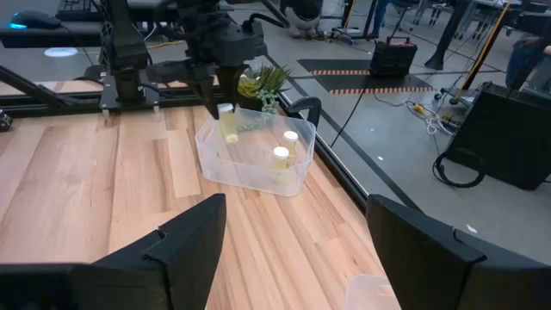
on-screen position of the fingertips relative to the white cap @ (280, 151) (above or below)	below
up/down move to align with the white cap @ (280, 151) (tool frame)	0.105 m down
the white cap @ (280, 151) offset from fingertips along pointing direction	0.357 m
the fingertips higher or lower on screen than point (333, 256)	higher
